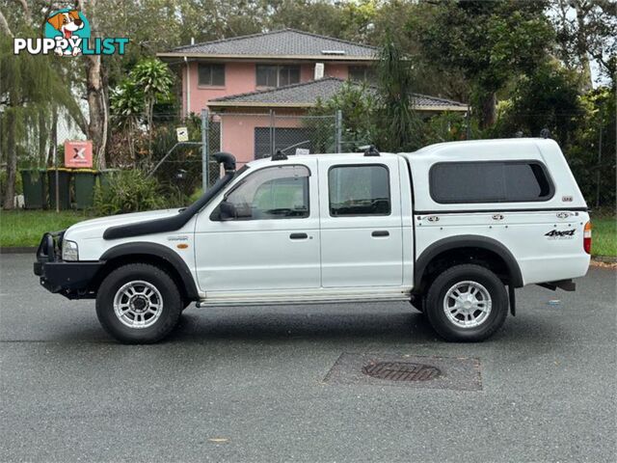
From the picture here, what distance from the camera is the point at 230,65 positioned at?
119ft

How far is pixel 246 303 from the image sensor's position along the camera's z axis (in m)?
7.47

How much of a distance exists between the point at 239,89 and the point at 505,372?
3121 centimetres

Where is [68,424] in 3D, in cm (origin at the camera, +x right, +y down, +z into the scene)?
(-165, 133, 521)

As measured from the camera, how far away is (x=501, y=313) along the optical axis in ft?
24.6

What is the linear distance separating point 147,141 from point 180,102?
62.4 ft

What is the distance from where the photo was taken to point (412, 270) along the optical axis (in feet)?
24.6

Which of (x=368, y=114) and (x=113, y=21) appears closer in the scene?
(x=368, y=114)

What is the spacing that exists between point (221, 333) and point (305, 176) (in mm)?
1973

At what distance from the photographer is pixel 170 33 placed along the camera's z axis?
3116 centimetres

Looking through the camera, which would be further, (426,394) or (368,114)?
(368,114)

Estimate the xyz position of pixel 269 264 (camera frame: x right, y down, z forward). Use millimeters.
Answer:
(-383, 327, 7434)

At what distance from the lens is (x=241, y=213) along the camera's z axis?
7477mm

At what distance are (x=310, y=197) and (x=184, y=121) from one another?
2137 centimetres

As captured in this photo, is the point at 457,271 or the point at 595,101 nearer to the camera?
the point at 457,271

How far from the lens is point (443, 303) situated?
750 cm

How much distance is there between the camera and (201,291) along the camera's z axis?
7457mm

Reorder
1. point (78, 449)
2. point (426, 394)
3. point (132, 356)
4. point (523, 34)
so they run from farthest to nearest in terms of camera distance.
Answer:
point (523, 34), point (132, 356), point (426, 394), point (78, 449)

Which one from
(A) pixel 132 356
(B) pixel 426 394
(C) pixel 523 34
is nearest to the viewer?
(B) pixel 426 394

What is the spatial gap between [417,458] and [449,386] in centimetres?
160

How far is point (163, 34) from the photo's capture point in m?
30.9

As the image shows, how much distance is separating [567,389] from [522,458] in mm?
1630

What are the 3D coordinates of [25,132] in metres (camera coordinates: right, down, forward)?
(-7.66, -2.67, 20.48)
